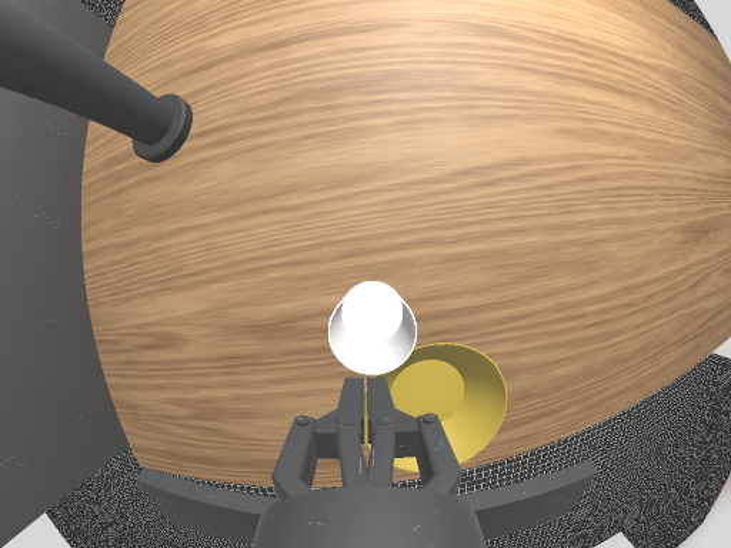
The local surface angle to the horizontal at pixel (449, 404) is 1 deg.
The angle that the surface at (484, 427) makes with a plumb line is 31 deg.
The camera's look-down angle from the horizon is 87 deg.
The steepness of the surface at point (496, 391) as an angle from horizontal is 60 deg.
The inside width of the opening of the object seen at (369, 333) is 6.1 centimeters.
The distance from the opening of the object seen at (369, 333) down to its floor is 8.2 centimeters.
